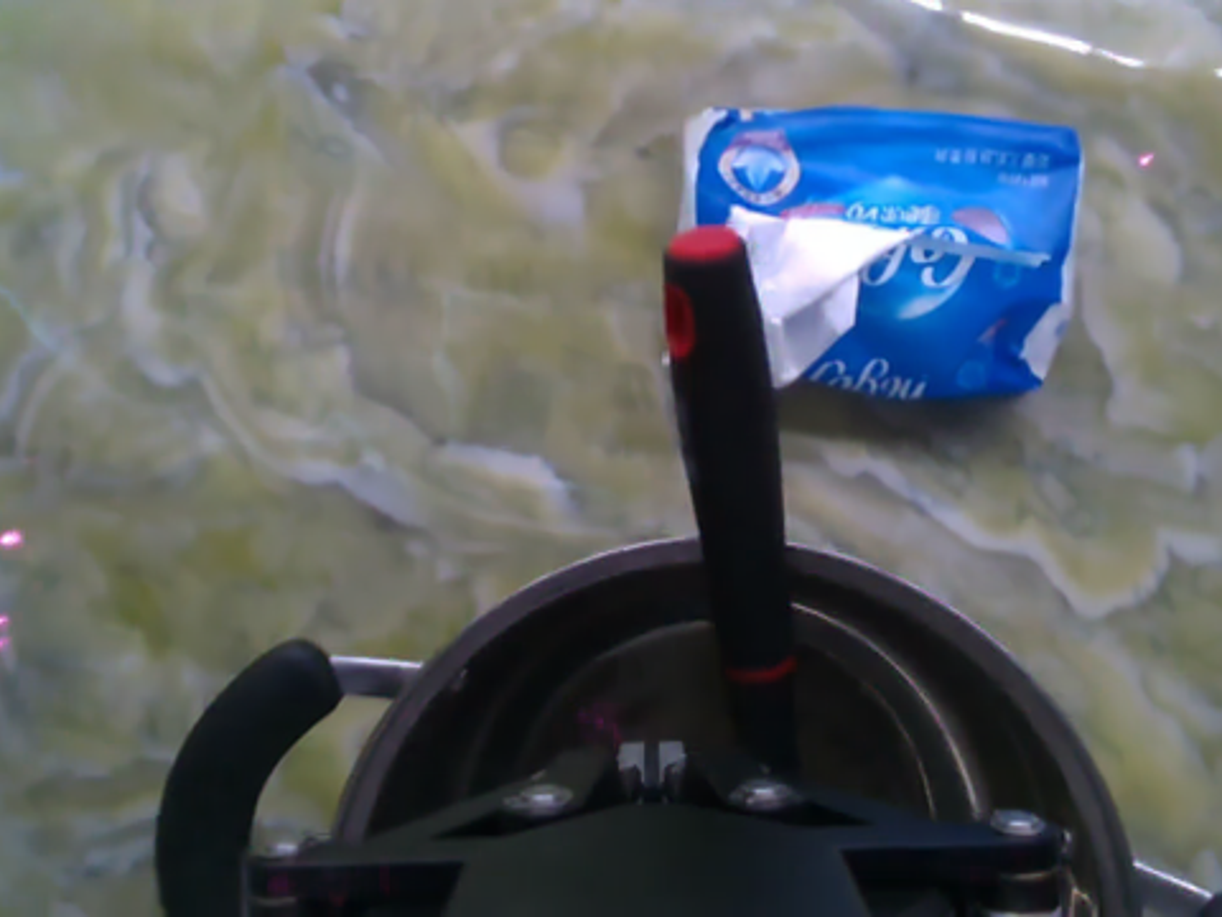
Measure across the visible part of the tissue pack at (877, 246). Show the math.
Real span ~ 10.7 cm
Endpoints: (868, 394), (886, 110)
Span in pixels = sqrt((886 - 868)**2 + (394 - 110)**2) = 285 px
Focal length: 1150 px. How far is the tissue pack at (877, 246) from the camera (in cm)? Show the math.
Distance from the camera = focal length * real span / span in pixels = 1150 * 10.7 / 285 = 43.2 cm
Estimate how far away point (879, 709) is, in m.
0.423
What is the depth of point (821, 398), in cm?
46.3
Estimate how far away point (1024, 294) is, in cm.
41.6
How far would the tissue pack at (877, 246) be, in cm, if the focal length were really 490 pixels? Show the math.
Distance from the camera = focal length * real span / span in pixels = 490 * 10.7 / 285 = 18.4 cm
